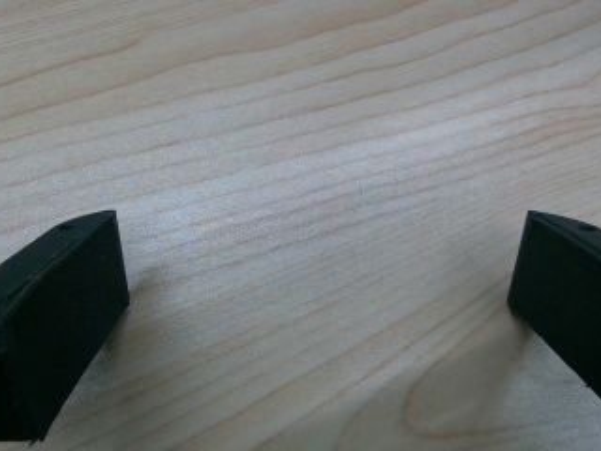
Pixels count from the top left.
does the spot at pixel (335, 252) exceed 20cm in distance from the camera
Return a boolean.
Answer:
false
From this vantage point, how far off is the spot at pixel (564, 416)?
Answer:
Somewhere near 8.9cm.
how far away is the spot at pixel (230, 401) from the spot at pixel (335, 252)
Answer:
4.2cm or so.
Checking: how far is the spot at pixel (494, 320) from my camera right now?
Answer:
Depth: 9.7cm.
